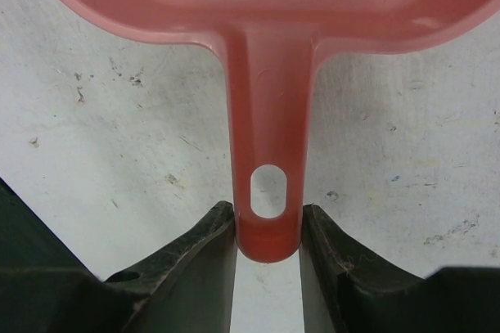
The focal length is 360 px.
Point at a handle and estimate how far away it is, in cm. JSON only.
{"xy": [268, 60], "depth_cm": 11.3}
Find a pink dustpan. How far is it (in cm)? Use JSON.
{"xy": [276, 19], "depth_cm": 11.6}
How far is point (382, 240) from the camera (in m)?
0.20
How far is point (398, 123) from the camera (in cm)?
14.9
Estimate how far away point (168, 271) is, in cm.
7.4
